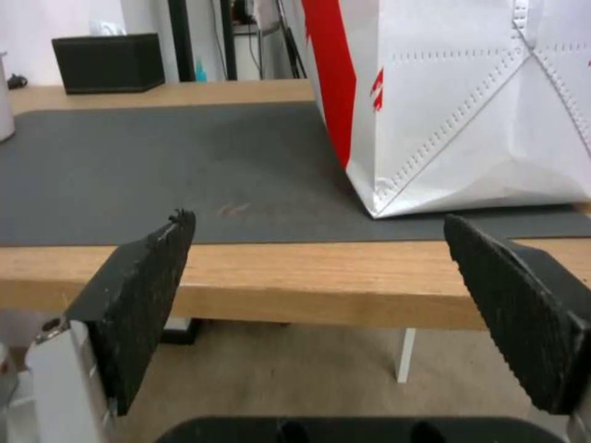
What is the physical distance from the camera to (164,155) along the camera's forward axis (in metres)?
0.397

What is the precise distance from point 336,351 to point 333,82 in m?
1.012

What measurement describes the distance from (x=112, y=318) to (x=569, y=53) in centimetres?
31.2

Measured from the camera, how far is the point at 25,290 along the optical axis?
9.42 inches

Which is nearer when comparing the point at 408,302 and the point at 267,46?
the point at 408,302

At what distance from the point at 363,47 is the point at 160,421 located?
1096 millimetres

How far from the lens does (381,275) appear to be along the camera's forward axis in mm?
226

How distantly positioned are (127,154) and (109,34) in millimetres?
491

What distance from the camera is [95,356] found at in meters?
0.071

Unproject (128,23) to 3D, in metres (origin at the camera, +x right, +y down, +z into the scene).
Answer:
(-0.453, -0.400, 0.816)

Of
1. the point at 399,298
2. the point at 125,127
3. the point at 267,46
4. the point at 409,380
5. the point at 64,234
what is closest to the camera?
the point at 399,298

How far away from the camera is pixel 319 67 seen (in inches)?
11.17

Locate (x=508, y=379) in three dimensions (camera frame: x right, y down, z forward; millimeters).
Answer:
(755, 429, 1048)

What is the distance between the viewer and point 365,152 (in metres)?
0.258

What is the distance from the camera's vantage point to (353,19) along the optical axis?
0.776 ft

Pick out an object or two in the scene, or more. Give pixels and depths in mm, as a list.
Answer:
- takeout bag (468, 111): 238 mm

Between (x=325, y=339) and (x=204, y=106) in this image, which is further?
(x=325, y=339)

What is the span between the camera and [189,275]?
232 millimetres
